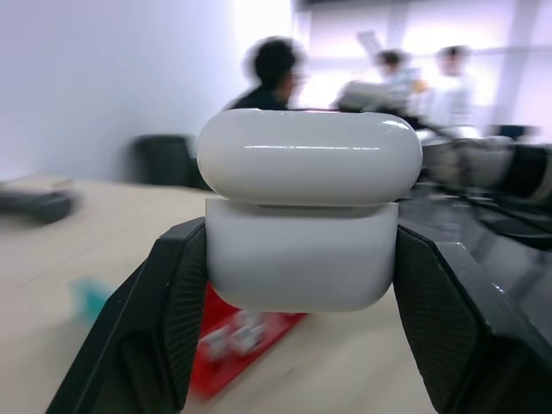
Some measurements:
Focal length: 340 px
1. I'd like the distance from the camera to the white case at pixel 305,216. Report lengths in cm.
8.6 centimeters from the camera.
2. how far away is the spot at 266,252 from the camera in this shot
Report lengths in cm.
The camera is 8.6 centimeters from the spot at 266,252.
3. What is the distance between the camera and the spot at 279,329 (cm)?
Around 27.5 centimeters.
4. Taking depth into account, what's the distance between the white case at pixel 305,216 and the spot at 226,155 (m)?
Approximately 0.025 meters.
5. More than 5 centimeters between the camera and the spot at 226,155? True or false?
true
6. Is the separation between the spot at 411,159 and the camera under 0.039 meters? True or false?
false
